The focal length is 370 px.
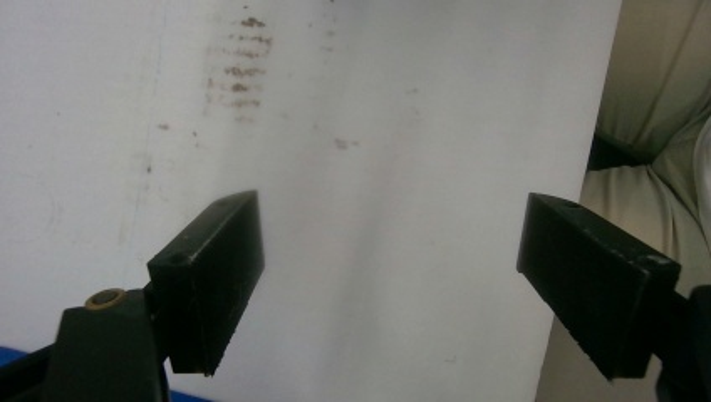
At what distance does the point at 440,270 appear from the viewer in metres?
0.244

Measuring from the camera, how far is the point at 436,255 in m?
0.244

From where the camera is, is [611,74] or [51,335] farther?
[611,74]

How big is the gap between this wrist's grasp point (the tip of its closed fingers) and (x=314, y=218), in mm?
140

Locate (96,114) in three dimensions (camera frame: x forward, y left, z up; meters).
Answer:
(0.256, 0.184, 0.062)

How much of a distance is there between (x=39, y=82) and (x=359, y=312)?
11.01 inches

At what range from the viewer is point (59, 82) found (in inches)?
10.13

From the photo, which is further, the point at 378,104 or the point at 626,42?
the point at 626,42

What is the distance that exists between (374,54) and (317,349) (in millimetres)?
204

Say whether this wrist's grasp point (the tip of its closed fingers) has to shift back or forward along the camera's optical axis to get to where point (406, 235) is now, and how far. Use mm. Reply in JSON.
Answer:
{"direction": "forward", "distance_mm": 132}

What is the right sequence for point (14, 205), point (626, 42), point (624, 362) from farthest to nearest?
1. point (626, 42)
2. point (14, 205)
3. point (624, 362)

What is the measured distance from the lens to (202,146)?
0.252 meters

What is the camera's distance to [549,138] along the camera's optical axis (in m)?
0.239

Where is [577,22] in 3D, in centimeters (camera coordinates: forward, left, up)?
(23.6, -14.5, 11.7)

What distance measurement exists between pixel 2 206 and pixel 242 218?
285 millimetres

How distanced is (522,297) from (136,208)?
27.3 cm

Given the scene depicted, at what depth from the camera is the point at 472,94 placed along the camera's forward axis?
9.48 inches

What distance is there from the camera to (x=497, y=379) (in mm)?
244

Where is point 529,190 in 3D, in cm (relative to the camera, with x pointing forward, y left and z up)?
(24.0, -11.5, 0.7)

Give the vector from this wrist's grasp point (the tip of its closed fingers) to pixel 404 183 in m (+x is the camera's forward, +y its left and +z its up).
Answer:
(0.131, -0.023, 0.020)

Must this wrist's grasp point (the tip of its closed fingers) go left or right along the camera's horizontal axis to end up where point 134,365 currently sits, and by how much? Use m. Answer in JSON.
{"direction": "left", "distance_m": 0.042}

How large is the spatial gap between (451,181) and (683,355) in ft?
0.611

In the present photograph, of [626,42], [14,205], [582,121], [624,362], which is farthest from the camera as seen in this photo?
[626,42]

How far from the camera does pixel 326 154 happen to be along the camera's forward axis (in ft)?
0.811

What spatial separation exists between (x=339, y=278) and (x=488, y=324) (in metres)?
0.105

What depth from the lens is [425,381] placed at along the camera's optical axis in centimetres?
24.6
